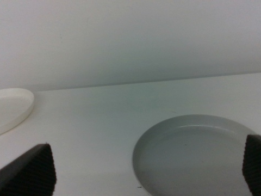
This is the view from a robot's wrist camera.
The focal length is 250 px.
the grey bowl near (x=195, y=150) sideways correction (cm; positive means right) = 8
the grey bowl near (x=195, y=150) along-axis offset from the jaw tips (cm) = 22
